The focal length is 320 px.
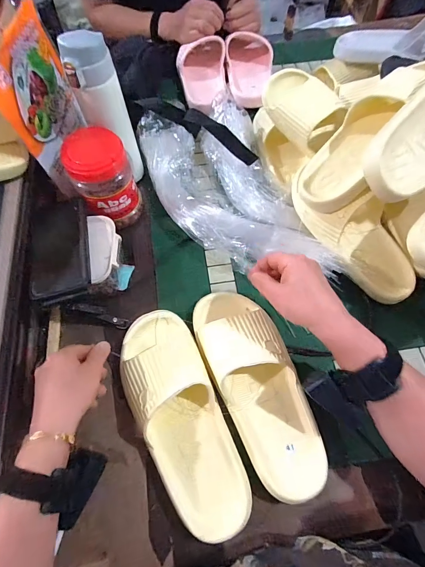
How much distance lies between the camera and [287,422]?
390mm

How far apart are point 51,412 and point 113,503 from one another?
0.493ft

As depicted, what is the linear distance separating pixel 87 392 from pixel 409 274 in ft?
1.504

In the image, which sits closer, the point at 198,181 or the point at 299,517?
the point at 299,517

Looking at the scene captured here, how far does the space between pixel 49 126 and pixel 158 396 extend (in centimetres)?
41.1

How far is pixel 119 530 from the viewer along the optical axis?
0.367 metres

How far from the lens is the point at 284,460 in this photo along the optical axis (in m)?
0.373

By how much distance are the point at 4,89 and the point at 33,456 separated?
16.11 inches

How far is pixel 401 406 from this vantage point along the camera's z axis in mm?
313

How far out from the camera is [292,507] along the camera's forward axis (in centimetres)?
36.9

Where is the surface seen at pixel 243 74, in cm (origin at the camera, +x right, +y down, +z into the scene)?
(6.4, -43.6, 66.6)

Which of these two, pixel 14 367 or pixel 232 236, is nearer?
pixel 14 367

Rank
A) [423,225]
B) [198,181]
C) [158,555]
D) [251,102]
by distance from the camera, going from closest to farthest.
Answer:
[158,555] < [423,225] < [198,181] < [251,102]

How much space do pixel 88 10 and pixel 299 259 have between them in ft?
2.781

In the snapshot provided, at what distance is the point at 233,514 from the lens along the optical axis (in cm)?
34.7

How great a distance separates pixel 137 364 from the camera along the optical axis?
0.404 metres

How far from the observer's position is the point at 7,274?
0.402m

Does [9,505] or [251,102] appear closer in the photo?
[9,505]

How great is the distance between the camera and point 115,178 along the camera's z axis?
1.551ft

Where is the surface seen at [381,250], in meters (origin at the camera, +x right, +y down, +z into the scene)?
(0.254, -0.050, 0.480)

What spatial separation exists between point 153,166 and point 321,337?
0.405 metres

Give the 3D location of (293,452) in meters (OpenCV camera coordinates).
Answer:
(0.095, 0.199, 0.376)

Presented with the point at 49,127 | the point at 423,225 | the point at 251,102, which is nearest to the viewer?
the point at 423,225
